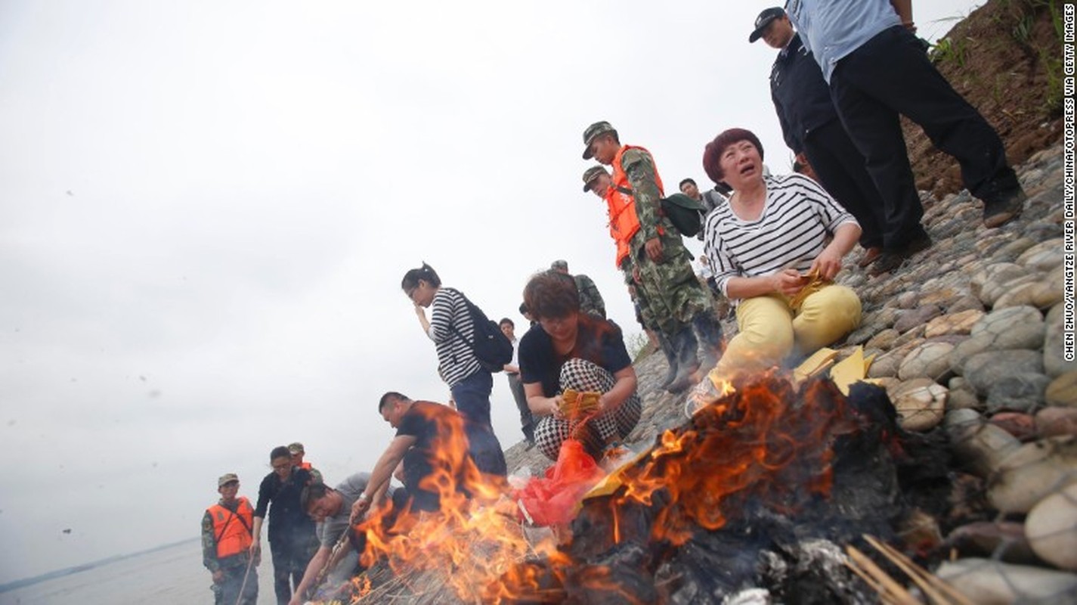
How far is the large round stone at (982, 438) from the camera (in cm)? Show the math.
Edge pixels: (946, 414), (1005, 458)
Real span ≈ 21.0 cm
Span in the image = √((1005 - 946)² + (458 - 414)²) = 74 px
Focal length ≈ 490 px
Distance = focal length × real span / span in the image = 490 × 21.0 / 74 = 139.1 cm
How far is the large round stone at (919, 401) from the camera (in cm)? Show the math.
Edge pixels: (890, 398), (947, 398)
Real span ≈ 20.4 cm
Span in the image = 947 - 890 = 57 px
Distance = focal length × real span / span in the image = 490 × 20.4 / 57 = 175.4 cm
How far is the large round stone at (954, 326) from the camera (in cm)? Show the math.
Edge pixels: (924, 328), (984, 315)
Real span ≈ 28.0 cm
Span in the image = √((984 - 924)² + (328 - 315)²) = 61 px
Distance = focal length × real span / span in the image = 490 × 28.0 / 61 = 224.9 cm
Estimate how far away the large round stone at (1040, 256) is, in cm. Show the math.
Edge pixels: (1016, 263), (1063, 242)
Real span ≈ 22.5 cm
Span in the image = √((1063 - 1016)² + (263 - 242)²) = 51 px
Distance = focal length × real span / span in the image = 490 × 22.5 / 51 = 216.2 cm
